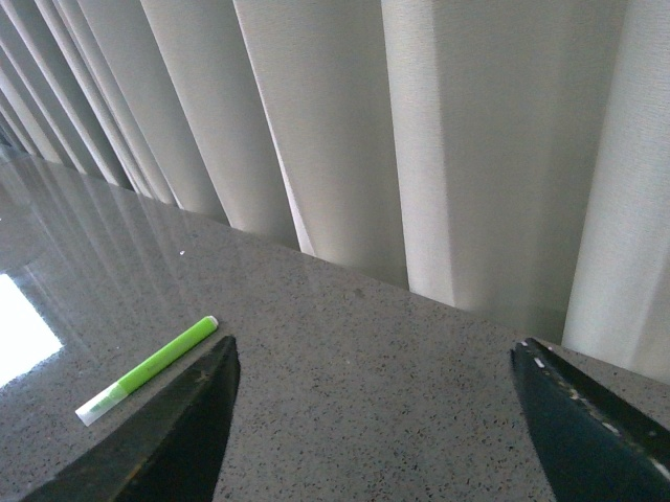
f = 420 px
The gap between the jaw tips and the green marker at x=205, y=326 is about 12.7 inches.
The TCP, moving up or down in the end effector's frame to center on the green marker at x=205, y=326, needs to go 7.3 inches down.
